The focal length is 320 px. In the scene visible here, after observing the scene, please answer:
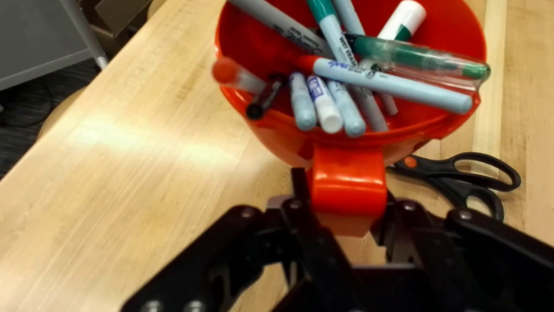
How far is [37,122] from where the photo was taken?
1.432 meters

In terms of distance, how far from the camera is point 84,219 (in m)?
0.270

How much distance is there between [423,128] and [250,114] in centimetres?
7.5

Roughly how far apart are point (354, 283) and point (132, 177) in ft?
0.860

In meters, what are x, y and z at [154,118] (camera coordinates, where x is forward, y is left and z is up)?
(0.325, 0.126, 0.039)

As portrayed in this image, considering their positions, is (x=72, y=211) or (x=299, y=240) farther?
(x=72, y=211)

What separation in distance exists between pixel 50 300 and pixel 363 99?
265 mm

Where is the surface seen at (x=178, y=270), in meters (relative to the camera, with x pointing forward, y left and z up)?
(0.089, 0.028, -0.032)

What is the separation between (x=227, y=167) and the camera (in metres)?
0.301

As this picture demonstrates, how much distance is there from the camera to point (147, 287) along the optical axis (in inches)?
3.28

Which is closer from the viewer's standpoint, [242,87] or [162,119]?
[242,87]

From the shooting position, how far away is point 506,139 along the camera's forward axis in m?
0.337

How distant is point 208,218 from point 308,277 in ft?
0.674

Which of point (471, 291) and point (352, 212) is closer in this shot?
point (471, 291)

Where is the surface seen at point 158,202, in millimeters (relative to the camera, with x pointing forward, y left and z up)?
(281, 105, -40)

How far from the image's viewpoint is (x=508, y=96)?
0.366m

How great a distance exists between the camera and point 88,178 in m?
0.288

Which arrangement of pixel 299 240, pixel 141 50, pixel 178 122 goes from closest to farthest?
pixel 299 240
pixel 178 122
pixel 141 50

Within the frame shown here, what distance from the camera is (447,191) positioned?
293 millimetres

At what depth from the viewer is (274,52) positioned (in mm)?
202

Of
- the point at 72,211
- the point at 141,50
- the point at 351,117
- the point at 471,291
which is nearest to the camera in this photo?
the point at 471,291

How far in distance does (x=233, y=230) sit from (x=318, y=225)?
2.9cm

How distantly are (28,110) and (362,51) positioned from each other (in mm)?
1762
